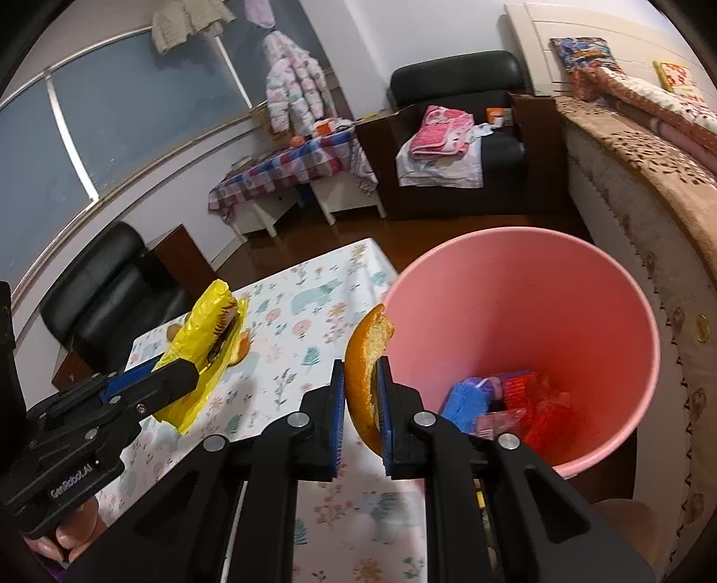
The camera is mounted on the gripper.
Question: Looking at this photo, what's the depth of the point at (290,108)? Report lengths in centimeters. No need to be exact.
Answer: 133 centimeters

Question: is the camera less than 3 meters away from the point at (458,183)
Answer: Yes

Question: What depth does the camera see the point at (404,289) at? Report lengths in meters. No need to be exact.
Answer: 0.23 meters

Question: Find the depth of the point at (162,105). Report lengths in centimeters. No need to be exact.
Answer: 124 centimeters

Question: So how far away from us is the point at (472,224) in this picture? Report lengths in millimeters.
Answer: 1153 millimeters

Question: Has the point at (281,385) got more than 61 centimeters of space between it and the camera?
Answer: No

